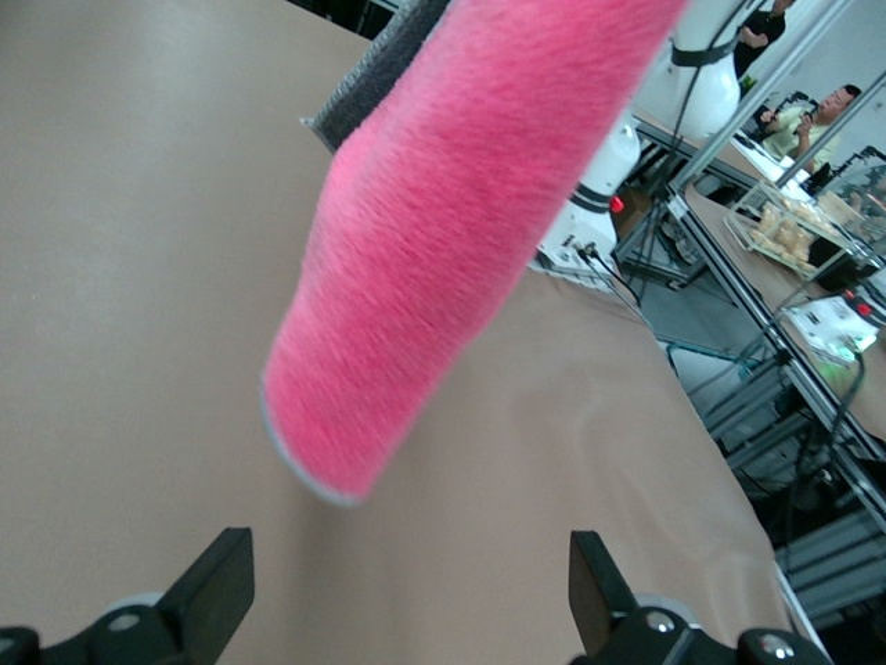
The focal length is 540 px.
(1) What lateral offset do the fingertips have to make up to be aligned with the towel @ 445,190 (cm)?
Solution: 0.9 cm to the right.
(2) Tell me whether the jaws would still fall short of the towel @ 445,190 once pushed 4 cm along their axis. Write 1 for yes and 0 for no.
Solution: 1
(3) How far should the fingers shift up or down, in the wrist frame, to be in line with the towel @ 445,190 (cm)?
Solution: 12.0 cm up.
